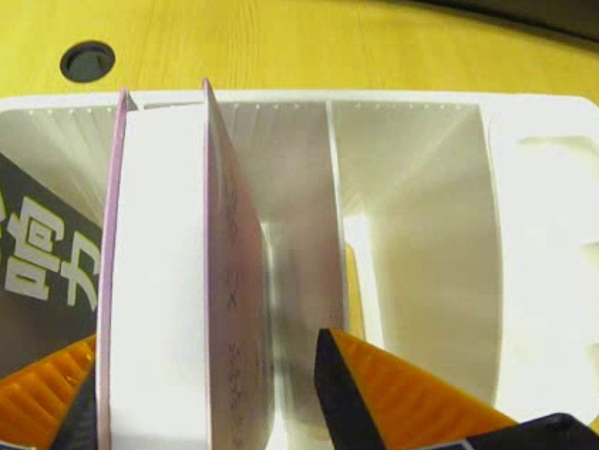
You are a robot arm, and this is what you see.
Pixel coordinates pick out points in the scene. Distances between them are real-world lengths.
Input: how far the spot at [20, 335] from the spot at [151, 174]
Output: Estimated: 4.2 inches.
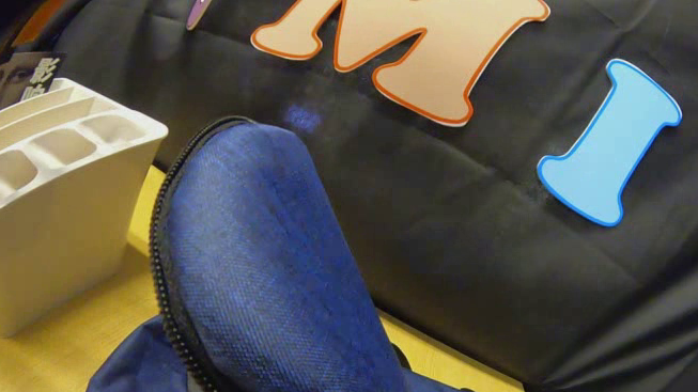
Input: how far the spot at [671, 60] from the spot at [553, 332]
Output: Estimated: 25.5 inches.
